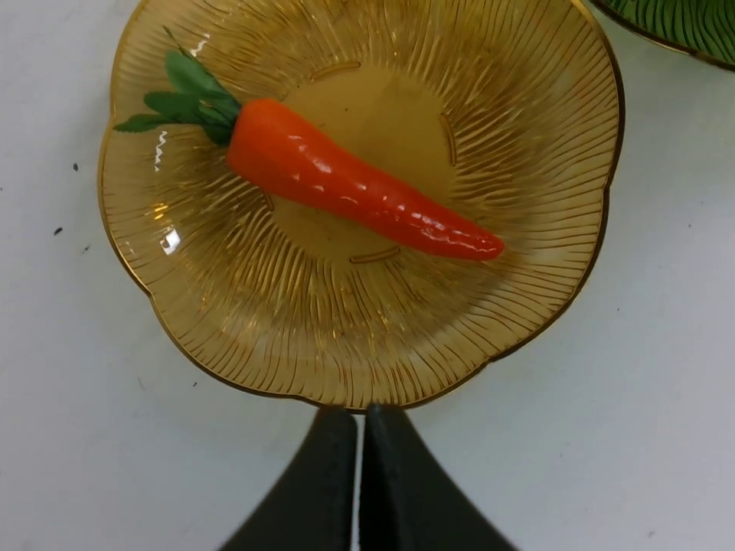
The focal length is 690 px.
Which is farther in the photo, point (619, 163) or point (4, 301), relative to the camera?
point (4, 301)

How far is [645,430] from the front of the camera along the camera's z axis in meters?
0.339

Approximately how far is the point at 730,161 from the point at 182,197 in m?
0.270

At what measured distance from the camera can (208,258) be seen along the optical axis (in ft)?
1.175

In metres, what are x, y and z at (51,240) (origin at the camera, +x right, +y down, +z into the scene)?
(-0.179, -0.020, 0.388)

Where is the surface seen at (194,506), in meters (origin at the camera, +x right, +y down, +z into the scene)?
(-0.094, 0.126, 0.373)

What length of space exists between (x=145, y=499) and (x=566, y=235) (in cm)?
26.2

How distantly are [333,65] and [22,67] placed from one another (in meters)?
0.182

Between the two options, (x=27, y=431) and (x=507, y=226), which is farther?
(x=27, y=431)

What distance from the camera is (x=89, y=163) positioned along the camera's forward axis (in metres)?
0.385

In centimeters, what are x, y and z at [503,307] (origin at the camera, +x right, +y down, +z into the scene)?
(6.4, 1.5, 32.9)

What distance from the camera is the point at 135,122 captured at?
34.0 centimetres

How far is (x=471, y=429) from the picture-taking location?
351 millimetres

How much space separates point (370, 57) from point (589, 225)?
0.141 metres

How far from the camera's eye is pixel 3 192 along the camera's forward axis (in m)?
0.393

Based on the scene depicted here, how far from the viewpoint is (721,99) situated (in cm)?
33.9

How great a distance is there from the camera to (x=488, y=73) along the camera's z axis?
34.7 centimetres

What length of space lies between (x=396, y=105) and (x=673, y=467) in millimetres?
223

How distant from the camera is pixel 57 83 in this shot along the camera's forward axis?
389 millimetres

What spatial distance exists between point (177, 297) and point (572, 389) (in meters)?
0.202

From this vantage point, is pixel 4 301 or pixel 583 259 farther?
pixel 4 301
